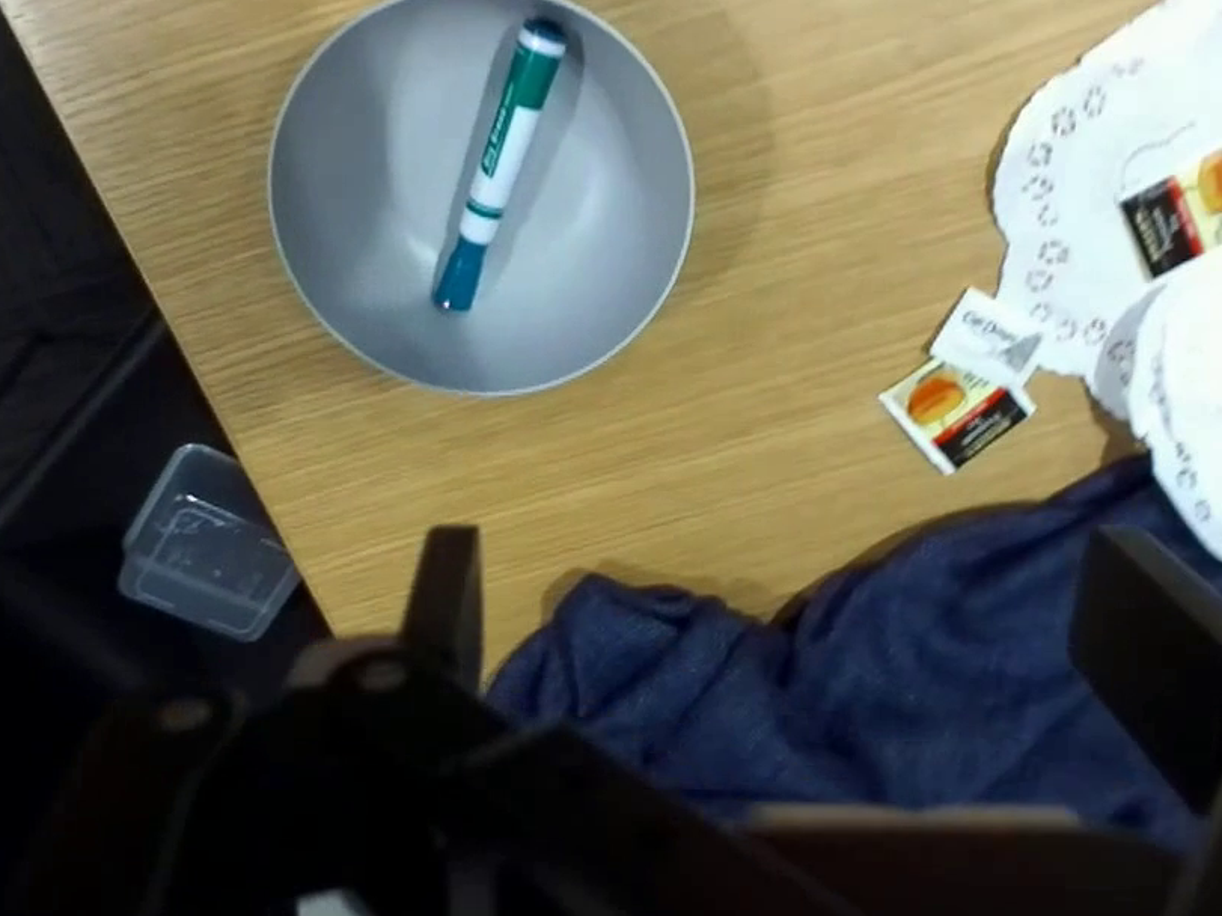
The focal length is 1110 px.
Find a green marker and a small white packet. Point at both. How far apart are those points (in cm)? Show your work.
Green marker: at (541, 38), depth ≈ 44.9 cm
Small white packet: at (990, 336), depth ≈ 55.8 cm
Difference in the image plane ≈ 25.0 cm
Depth difference = 55.8 − 44.9 = 10.9 cm
Straight-line distance = √(difference in the image plane² + depth difference²) = √(25.0² + 10.9²) = 27.3 cm
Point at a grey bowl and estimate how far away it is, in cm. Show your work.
Position in the image: (395, 91)
Opposite edges: (268, 188), (693, 188)
Span in pixels = 693 − 268 = 425 px
Real span ≈ 17.1 cm
Distance = focal length × real span ÷ span in pixels = 1110 × 17.1 ÷ 425 = 44.7 cm
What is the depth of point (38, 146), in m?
1.172
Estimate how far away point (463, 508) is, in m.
0.589
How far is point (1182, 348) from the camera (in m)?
0.556
